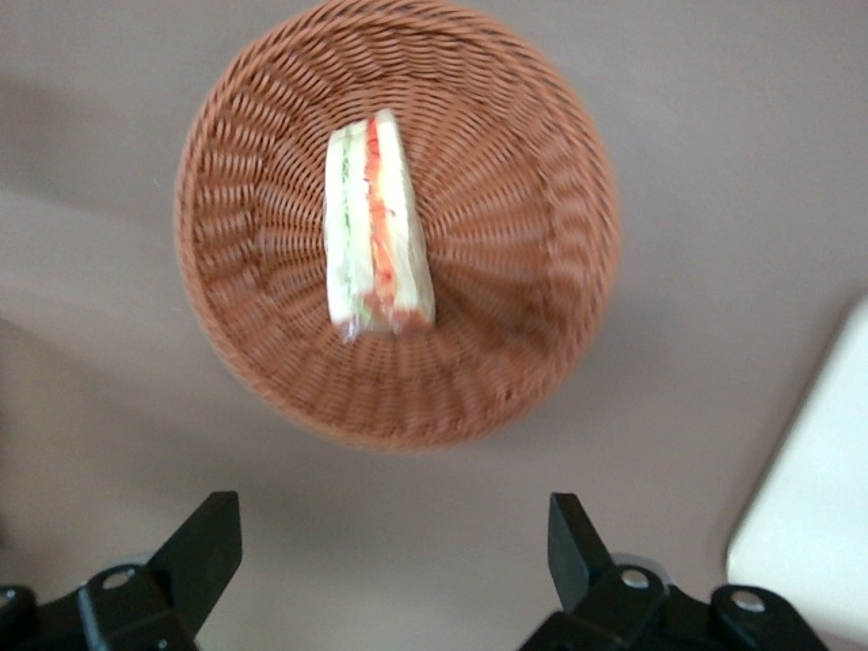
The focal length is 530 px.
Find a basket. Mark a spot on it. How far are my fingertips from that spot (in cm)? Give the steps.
Where the fingertips would meet: at (398, 501), depth ≈ 16.3 cm
Basket: at (516, 271), depth ≈ 38.3 cm
Forward = object depth − fingertip depth = 38.3 − 16.3 = 22.0 cm
Right of the fingertips ≈ 6.9 cm
Down from the fingertips ≈ -9.7 cm
Total distance = √(forward² + right² + down²) = √(22.0² + 6.9² + (-9.7)²) = 25.0 cm
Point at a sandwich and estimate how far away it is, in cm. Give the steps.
Position in the image: (377, 224)
Opposite edges: (324, 233), (418, 217)
Size in the image = √((418 − 324)² + (233 − 217)²) = 95 px
Physical size ≈ 5.6 cm
Depth = focal length × physical size / size in the image = 530 × 5.6 / 95 = 31.2 cm
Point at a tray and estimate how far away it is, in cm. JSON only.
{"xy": [815, 516], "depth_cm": 41.2}
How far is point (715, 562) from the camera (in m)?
0.437
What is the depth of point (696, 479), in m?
0.420
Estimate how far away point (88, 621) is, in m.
0.094
